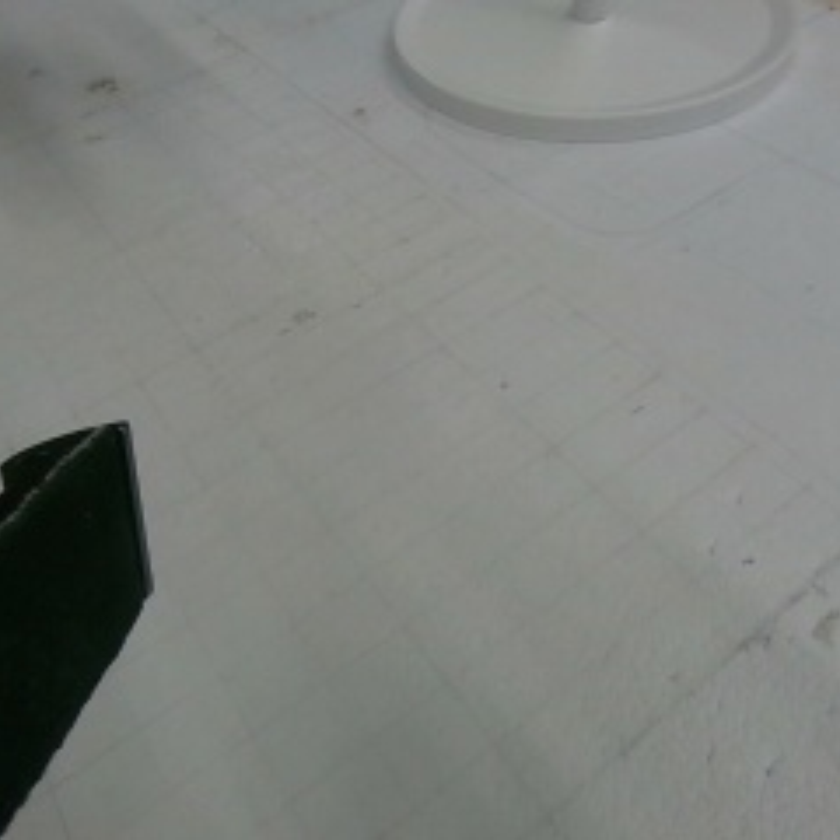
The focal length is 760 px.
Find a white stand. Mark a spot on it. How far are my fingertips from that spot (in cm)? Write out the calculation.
Where the fingertips would meet: pixel (482, 463), depth ~ 11.2 cm
White stand: pixel (579, 71), depth ~ 36.4 cm
Ahead = object depth - fingertip depth = 36.4 - 11.2 = 25.2 cm
Right of the fingertips ~ 6.6 cm
Down from the fingertips ~ -17.4 cm
Distance = sqrt(ahead**2 + right**2 + down**2) = sqrt(25.2**2 + 6.6**2 + (-17.4)**2) = 31.3 cm
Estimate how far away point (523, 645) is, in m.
0.202
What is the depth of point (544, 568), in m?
0.215
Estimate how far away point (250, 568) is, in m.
0.223
